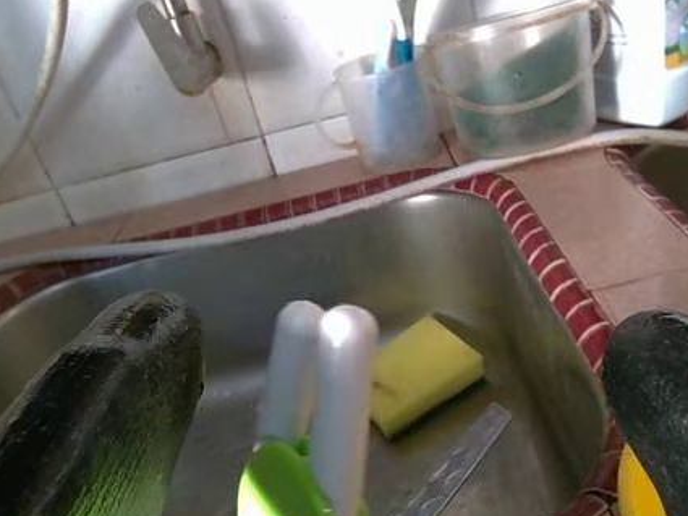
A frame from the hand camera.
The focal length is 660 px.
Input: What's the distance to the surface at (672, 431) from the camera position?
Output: 8 cm
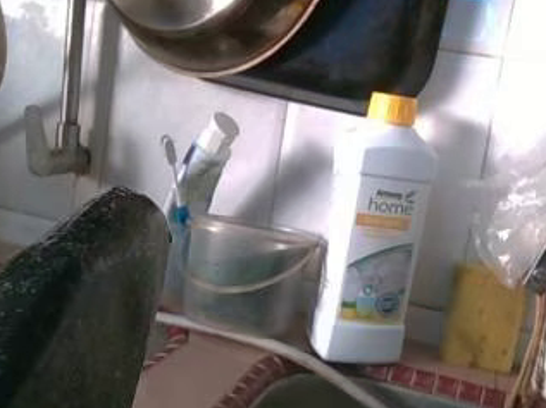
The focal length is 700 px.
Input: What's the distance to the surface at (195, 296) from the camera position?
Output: 60 cm
